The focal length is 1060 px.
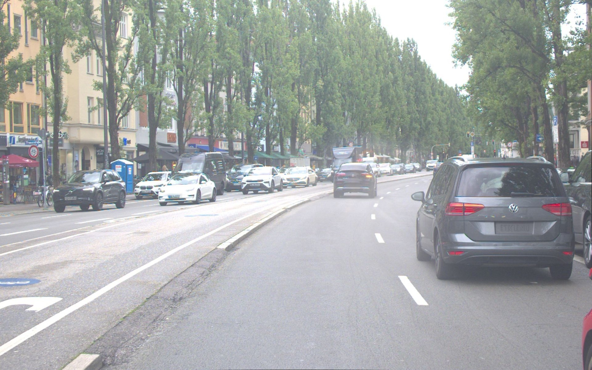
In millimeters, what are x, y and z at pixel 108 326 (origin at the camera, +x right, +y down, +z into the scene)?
(-1652, 1283, 9428)

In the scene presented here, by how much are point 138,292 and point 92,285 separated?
44.1 inches

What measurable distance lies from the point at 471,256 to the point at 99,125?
220 ft

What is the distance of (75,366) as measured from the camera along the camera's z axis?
7.57 metres

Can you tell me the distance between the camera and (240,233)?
2193 cm

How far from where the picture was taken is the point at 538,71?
51.4 metres

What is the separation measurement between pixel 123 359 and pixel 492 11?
4302cm

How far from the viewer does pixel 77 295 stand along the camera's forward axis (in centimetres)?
1175

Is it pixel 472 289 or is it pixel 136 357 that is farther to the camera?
pixel 472 289

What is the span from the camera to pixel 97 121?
7750 cm

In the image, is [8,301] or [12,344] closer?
[12,344]

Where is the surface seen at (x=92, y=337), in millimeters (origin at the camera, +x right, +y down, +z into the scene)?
(-1693, 1300, 8854)

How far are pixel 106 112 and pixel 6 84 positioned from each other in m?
28.4

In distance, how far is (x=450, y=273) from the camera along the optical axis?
1345 centimetres

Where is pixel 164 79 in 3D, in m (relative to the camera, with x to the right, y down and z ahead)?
(-9.62, -7.51, 78.53)

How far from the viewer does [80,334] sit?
8.95 m

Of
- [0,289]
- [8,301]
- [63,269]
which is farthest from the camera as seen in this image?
[63,269]

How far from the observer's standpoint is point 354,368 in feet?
26.3

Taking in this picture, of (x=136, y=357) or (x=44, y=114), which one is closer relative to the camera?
(x=136, y=357)

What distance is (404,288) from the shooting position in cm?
1319

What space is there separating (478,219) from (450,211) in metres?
0.37

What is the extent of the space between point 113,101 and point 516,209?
60051 mm

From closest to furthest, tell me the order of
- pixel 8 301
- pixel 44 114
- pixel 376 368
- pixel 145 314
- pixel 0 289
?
pixel 376 368 < pixel 145 314 < pixel 8 301 < pixel 0 289 < pixel 44 114
